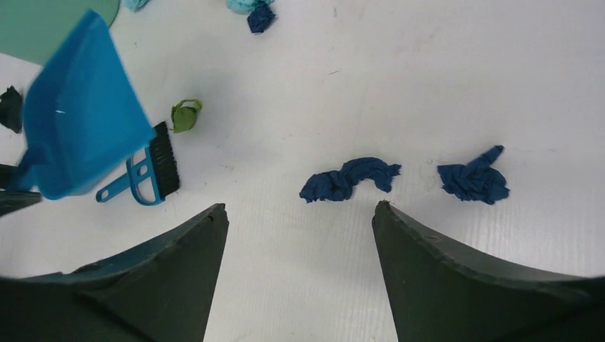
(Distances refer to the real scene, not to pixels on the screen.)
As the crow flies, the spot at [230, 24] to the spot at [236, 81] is 7.9 centimetres.
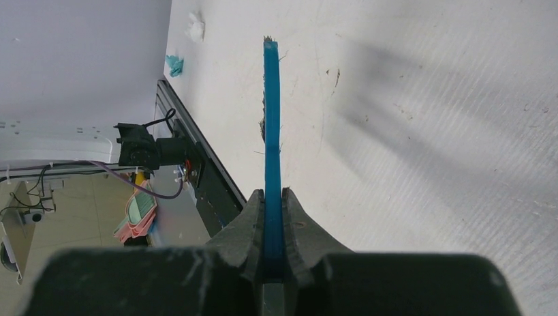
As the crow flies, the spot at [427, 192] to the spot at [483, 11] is 12.9 centimetres.
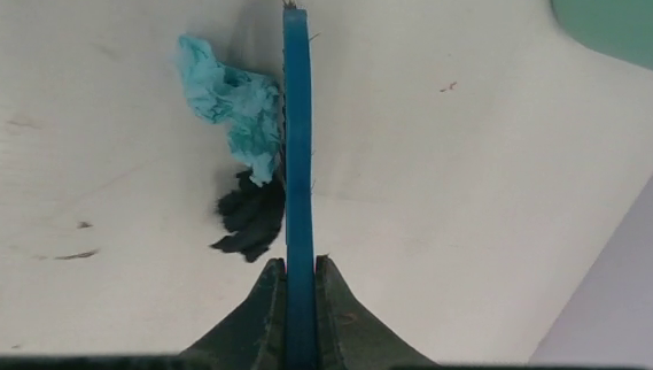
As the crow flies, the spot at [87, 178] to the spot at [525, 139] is 27.8 centimetres.
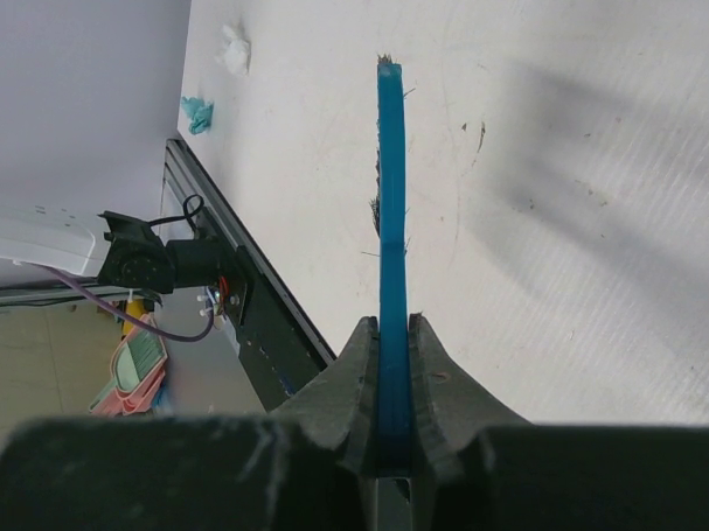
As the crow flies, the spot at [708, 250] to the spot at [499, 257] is 11.3 centimetres.
